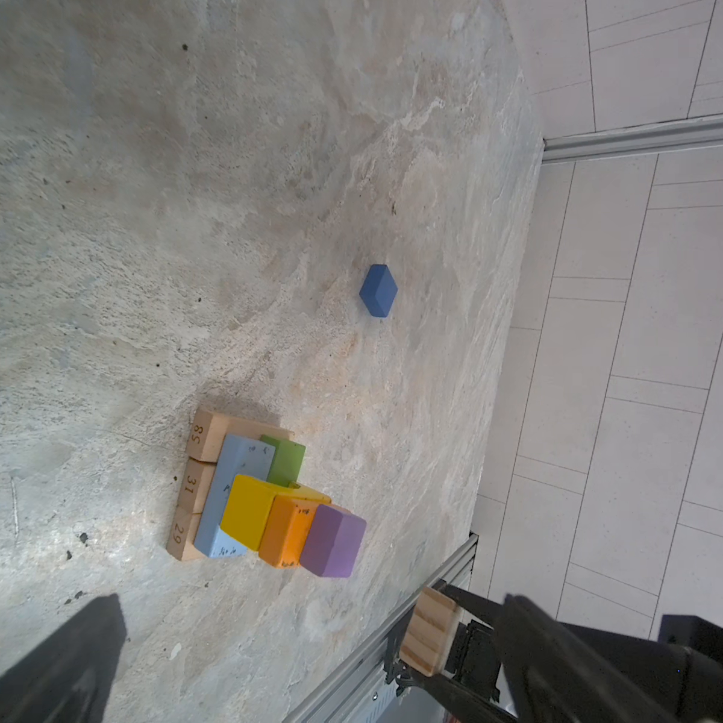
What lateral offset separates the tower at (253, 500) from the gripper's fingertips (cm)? left: 3 centimeters
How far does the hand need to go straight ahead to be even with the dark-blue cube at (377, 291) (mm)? 265 millimeters
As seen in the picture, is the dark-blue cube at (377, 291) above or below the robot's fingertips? above
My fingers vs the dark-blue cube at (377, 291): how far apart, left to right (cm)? right: 6 centimeters
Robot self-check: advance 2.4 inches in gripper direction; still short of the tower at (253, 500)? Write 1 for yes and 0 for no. 1
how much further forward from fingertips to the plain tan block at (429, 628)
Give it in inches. 2 inches
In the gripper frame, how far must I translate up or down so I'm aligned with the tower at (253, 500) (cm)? down: 5 centimeters
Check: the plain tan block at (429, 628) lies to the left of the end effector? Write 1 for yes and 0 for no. 0
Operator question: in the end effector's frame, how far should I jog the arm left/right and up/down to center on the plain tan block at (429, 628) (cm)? right: 5 centimeters, then down: 8 centimeters
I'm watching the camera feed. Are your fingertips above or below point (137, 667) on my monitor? above
